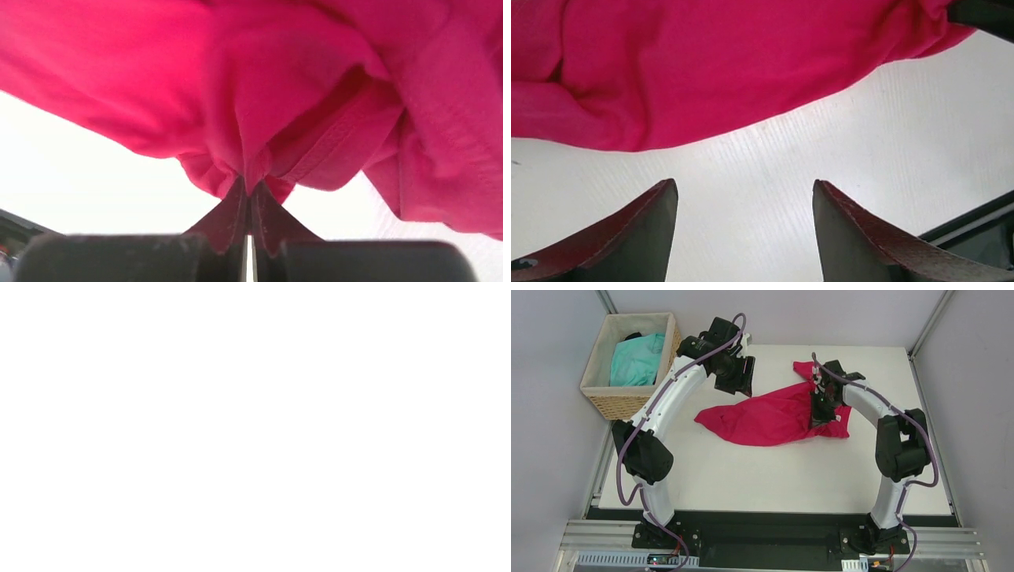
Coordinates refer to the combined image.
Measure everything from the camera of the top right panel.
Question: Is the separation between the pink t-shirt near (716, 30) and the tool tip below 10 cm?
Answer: No

